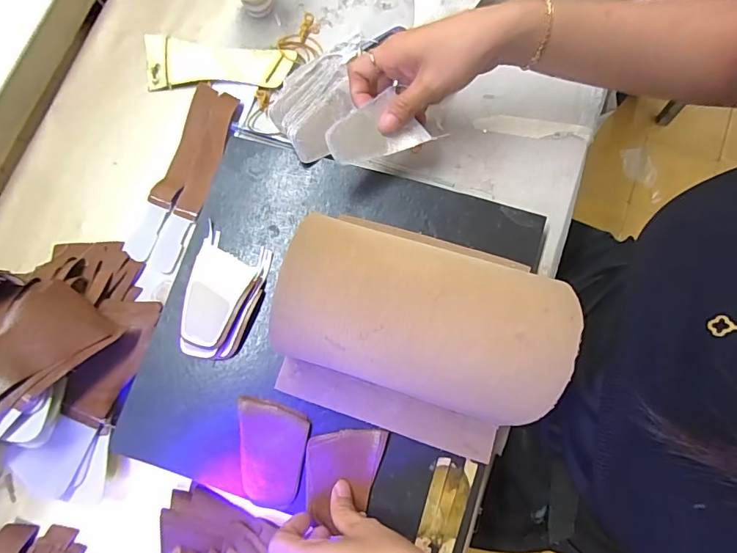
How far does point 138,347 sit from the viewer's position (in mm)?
407

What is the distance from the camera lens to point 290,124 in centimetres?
40.5

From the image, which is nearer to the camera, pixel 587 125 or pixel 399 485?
pixel 399 485

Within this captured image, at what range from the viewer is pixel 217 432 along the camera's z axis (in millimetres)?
379

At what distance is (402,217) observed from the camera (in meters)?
0.41

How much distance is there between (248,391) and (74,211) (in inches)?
9.94

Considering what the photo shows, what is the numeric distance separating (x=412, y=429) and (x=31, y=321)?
0.31m

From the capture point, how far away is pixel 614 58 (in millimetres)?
349

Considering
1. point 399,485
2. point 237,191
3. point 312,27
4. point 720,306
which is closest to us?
point 720,306

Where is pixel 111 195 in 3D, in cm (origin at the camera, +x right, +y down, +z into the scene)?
(-25.1, -7.9, 43.8)

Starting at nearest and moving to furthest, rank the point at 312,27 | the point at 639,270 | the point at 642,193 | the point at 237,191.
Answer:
the point at 639,270 → the point at 237,191 → the point at 312,27 → the point at 642,193

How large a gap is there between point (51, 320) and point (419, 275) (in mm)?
301

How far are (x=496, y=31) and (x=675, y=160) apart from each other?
1.15 metres

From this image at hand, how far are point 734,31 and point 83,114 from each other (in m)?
0.57

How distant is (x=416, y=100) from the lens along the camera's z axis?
1.175 feet

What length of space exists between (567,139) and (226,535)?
474 millimetres

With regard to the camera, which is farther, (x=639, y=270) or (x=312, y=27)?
(x=312, y=27)

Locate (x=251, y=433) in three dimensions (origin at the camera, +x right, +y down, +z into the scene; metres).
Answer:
(-0.099, 0.133, 0.378)

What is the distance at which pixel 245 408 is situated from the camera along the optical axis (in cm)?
37.9

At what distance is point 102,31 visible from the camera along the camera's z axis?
0.47m

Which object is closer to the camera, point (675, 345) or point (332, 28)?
point (675, 345)

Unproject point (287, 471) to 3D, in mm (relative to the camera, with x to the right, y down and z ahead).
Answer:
(-66, 160, 367)

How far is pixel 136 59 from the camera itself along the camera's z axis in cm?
46.8
